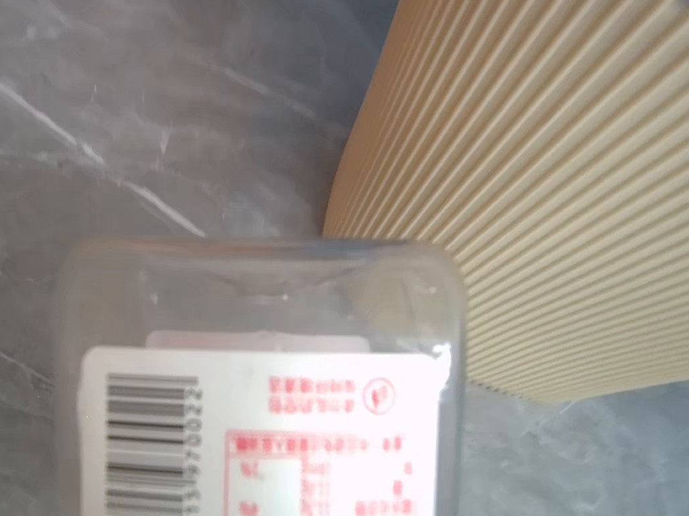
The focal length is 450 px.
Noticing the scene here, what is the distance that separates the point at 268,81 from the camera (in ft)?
1.131

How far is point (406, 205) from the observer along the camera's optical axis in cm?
20.0

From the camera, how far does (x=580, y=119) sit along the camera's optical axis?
5.27 inches

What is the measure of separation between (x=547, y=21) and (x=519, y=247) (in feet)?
0.229

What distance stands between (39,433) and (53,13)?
281 millimetres

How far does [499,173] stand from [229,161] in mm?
194

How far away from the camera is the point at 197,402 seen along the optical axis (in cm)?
5.6

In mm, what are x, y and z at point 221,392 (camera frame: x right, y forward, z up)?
(-16, 56, -17)

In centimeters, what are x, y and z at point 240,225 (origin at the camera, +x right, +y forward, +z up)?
(-6.8, 28.2, 1.9)

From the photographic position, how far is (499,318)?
0.215m

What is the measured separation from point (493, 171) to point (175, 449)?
0.444 ft

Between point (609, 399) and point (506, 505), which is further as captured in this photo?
point (609, 399)

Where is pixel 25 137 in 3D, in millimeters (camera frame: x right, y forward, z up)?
(-202, 259, 72)

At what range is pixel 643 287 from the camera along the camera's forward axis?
0.563 feet

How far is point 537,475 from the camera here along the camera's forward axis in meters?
0.275

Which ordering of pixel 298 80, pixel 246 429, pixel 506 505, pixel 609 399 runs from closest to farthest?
pixel 246 429 → pixel 506 505 → pixel 609 399 → pixel 298 80

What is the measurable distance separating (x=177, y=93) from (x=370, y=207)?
0.180 meters

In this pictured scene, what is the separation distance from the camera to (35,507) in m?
0.177

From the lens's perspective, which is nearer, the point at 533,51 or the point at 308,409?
the point at 308,409

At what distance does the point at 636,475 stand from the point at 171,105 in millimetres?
368

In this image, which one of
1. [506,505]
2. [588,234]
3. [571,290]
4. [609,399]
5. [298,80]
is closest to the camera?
[588,234]

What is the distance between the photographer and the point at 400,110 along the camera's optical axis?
18.6 cm

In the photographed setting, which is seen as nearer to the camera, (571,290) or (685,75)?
(685,75)
